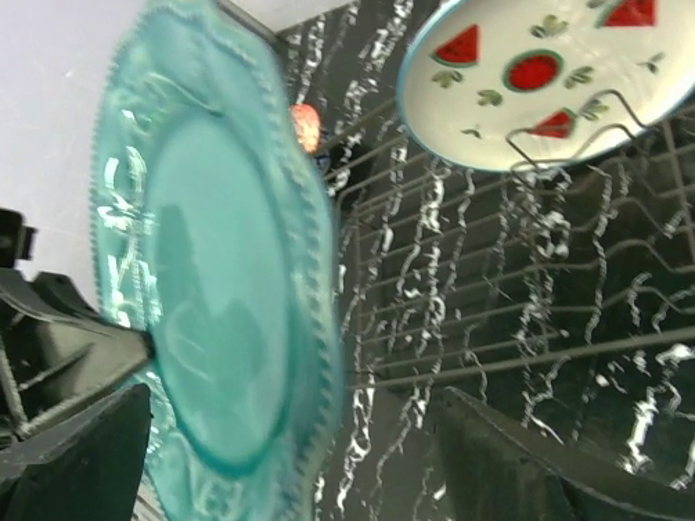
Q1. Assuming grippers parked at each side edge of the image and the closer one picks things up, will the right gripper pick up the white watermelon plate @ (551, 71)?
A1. yes

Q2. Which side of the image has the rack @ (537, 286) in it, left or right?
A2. right

